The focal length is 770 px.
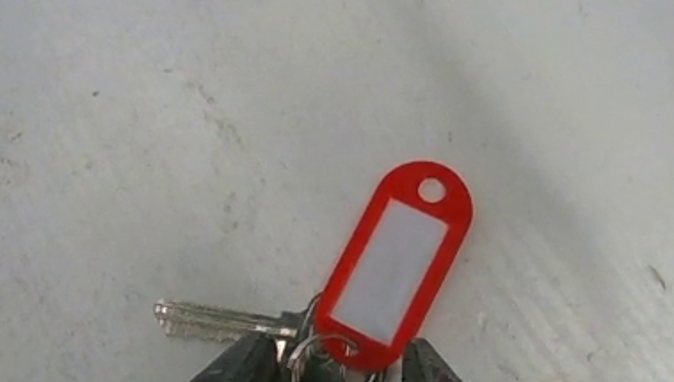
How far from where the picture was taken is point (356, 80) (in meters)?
0.181

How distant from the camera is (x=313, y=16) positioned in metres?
0.186

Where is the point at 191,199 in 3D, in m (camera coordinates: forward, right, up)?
(0.176, -0.033, -0.002)

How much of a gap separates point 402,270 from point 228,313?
0.129 feet

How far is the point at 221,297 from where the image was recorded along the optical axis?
0.557ft

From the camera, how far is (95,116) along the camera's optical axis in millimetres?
183

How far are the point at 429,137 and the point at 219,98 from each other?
0.049 m

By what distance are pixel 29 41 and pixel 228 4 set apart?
0.159 ft

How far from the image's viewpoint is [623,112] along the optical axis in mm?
175

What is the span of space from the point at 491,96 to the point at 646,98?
35 mm

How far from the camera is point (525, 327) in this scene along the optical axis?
163 millimetres

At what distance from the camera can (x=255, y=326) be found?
0.535ft

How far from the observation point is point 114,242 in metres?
0.175

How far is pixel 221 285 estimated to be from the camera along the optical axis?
171 millimetres

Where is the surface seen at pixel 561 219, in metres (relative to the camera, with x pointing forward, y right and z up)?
(0.169, 0.050, -0.006)

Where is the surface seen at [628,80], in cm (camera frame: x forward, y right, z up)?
(17.7, 6.7, 2.5)

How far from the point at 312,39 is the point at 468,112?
40 mm

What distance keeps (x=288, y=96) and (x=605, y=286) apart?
0.083m
